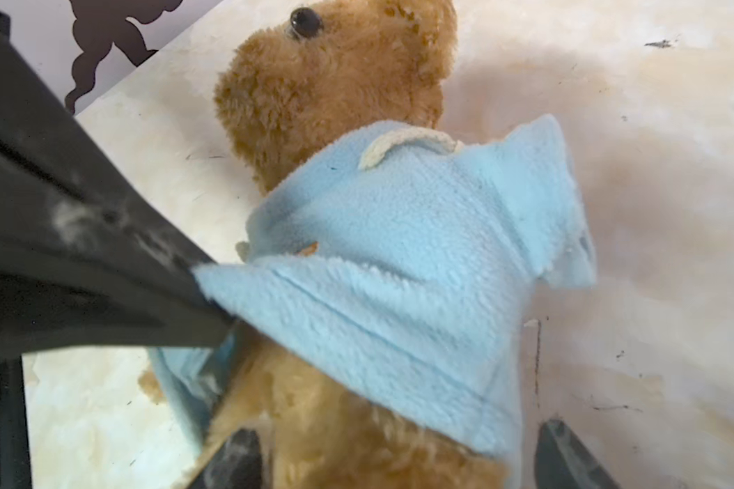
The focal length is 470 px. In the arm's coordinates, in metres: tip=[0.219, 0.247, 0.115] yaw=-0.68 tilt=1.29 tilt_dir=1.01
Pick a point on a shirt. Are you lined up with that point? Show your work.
Shirt: pixel (398, 276)
Where the gripper would land if it went straight down: (407, 463)
Error right in the picture ≈ 0.003 m
Error up in the picture ≈ 0.038 m
Picture right, in the arm's axes = (cos(yaw), sin(yaw)) = (cos(-0.68), sin(-0.68)) = (0.778, -0.629)
Picture up, in the arm's axes = (-sin(yaw), cos(yaw)) = (0.629, 0.778)
Move = error right × picture right + error up × picture up = 0.003 × (0.778, -0.629) + 0.038 × (0.629, 0.778) = (0.026, 0.028) m
Goal = tip + move = (0.219, 0.247) + (0.026, 0.028) = (0.245, 0.275) m
Length of the move = √(0.026² + 0.028²) = 0.038 m
Lined up (within 0.02 m)? 0.038 ≥ 0.02, so no
